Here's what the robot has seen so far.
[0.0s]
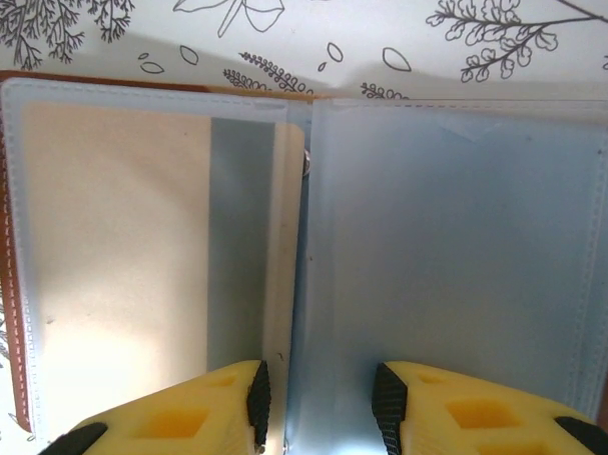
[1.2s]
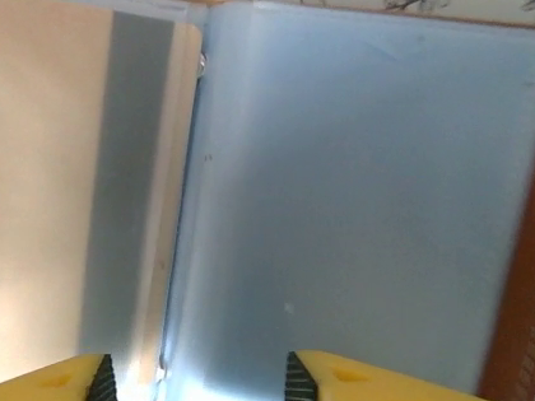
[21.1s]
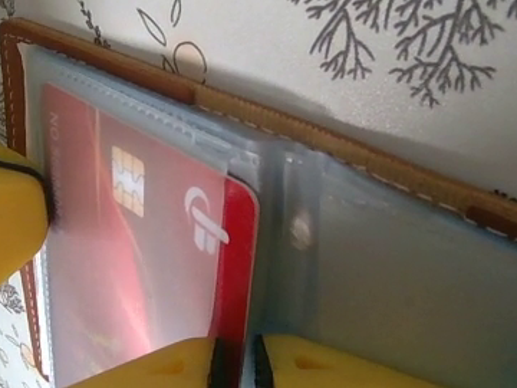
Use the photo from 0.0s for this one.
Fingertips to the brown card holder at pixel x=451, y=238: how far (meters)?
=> 0.043 m.
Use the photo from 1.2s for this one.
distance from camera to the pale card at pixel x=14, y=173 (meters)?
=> 0.103 m.
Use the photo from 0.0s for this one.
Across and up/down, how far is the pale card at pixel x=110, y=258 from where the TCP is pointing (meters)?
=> 0.053 m left, then 0.025 m up.
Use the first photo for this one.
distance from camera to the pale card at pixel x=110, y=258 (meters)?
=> 0.095 m.
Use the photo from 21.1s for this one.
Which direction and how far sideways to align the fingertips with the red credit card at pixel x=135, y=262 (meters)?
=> 0.018 m left.
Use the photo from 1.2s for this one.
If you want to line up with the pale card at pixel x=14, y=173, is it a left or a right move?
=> Left.
